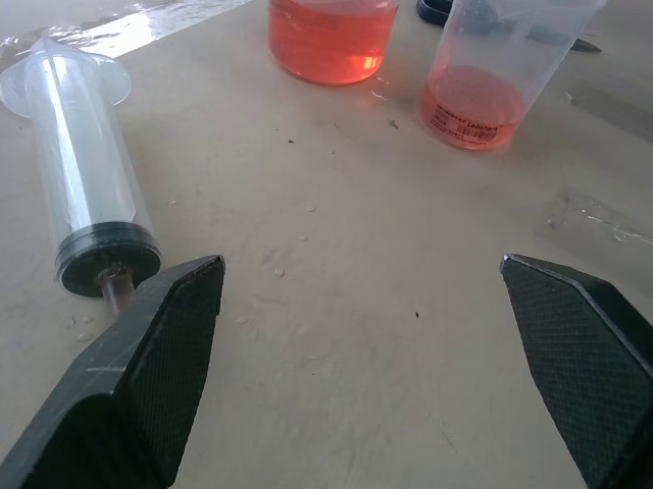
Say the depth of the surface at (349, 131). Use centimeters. 23.8cm
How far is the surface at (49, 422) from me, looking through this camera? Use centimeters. 5.3cm
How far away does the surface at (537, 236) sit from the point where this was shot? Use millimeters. 202mm
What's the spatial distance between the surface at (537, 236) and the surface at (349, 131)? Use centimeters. 11.8cm
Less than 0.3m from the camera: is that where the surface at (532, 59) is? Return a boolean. true
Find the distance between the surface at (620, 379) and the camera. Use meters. 0.062m
